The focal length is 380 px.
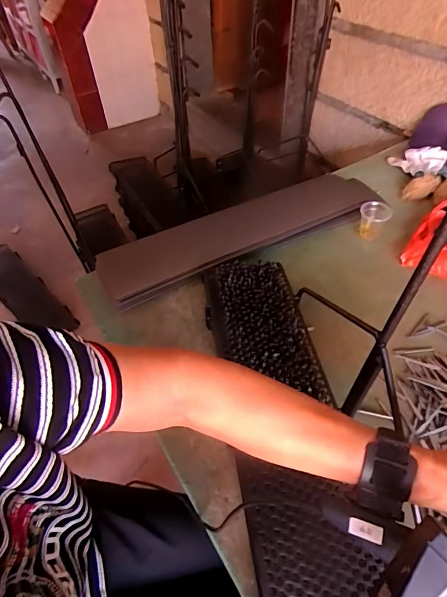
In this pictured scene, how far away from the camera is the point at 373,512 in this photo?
0.293 meters

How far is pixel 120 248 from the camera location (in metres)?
0.763

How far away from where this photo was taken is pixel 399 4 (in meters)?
1.068

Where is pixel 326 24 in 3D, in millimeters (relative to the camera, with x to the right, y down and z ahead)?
(330, -875, 1198)

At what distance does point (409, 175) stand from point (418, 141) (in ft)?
0.431

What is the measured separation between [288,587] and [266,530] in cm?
5.3

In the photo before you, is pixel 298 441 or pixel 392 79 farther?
pixel 392 79

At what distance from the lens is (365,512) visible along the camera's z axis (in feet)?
0.966

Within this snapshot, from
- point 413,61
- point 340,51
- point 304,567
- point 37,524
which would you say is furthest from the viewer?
point 340,51

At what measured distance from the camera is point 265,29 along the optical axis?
1039 millimetres

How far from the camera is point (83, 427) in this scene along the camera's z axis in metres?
0.251

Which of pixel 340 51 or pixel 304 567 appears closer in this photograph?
pixel 304 567

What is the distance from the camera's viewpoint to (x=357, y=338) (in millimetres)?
637

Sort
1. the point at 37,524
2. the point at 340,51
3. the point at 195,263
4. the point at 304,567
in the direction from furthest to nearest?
the point at 340,51, the point at 195,263, the point at 304,567, the point at 37,524

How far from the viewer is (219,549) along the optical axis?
45.3cm

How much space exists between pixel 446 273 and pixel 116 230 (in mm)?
1114

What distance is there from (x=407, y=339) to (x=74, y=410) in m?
0.582

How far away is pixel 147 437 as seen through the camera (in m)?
1.138

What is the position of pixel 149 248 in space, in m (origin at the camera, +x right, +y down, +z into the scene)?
(-0.152, -0.103, 0.776)

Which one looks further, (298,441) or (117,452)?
(117,452)

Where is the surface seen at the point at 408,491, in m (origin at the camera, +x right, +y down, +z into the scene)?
(0.140, 0.145, 0.282)

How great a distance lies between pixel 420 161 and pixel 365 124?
1.254 ft

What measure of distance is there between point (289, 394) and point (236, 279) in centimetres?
34.1
